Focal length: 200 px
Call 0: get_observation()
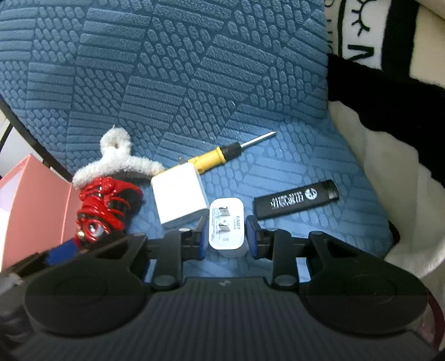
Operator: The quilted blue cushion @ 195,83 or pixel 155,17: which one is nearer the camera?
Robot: pixel 155,17
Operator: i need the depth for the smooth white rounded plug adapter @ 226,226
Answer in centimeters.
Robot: 13.2
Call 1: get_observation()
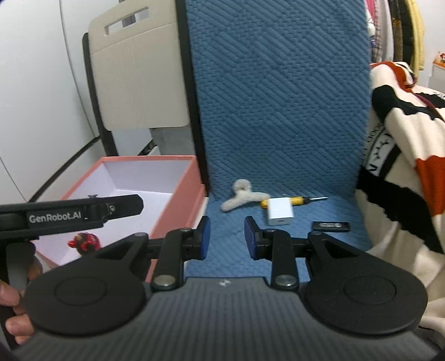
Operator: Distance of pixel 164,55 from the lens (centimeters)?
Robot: 37.7
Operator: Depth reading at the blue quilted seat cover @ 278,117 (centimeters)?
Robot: 39.4
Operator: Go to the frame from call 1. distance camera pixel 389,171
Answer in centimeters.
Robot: 30.5
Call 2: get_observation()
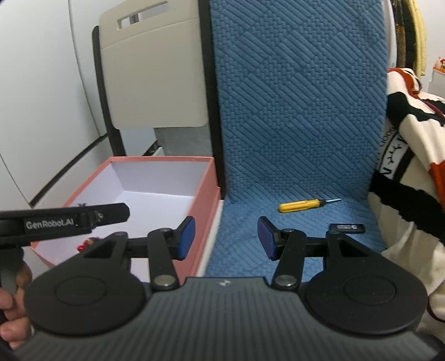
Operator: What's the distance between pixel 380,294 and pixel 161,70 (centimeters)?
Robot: 48.5
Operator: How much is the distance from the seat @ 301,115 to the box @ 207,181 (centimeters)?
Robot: 23.0
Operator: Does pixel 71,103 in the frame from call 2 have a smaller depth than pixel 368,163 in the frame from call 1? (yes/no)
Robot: No
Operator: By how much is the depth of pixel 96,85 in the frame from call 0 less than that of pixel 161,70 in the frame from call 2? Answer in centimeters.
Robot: 23.6
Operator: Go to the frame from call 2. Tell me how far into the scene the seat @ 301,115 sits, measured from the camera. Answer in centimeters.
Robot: 38.3
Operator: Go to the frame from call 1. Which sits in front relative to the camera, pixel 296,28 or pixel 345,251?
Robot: pixel 345,251
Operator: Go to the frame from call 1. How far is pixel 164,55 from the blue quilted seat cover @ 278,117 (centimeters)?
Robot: 27.4
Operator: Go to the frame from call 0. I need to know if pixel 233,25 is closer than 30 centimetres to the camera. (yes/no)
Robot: Yes
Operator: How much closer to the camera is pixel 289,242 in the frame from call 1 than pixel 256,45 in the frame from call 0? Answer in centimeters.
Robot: 7.9
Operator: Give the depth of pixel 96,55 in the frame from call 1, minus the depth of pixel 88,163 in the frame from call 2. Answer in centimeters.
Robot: -18.6
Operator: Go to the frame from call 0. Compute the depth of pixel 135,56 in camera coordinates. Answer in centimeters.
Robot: 15.4
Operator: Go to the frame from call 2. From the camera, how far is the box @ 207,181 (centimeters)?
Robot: 41.1
